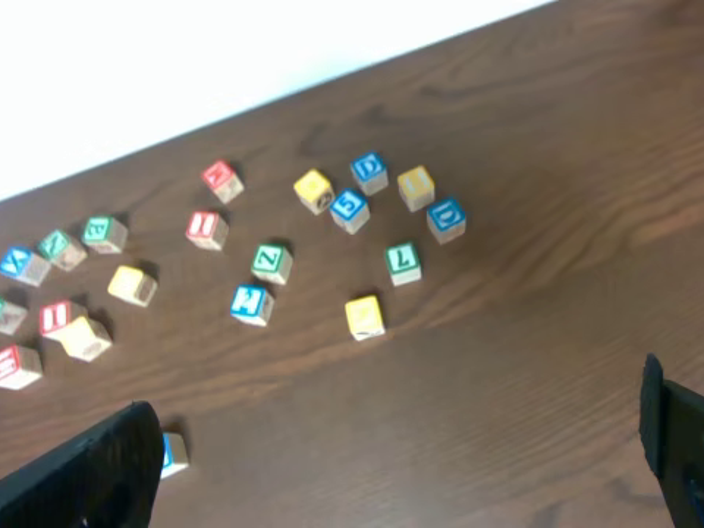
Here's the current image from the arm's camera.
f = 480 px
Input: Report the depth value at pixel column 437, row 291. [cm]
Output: It's 48.2 cm away.
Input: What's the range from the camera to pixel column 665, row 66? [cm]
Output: The depth is 54.1 cm.
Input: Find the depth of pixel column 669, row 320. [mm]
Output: Close to 427 mm.
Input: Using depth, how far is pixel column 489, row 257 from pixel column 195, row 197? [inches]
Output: ~13.8 in
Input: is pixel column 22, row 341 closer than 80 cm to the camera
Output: yes
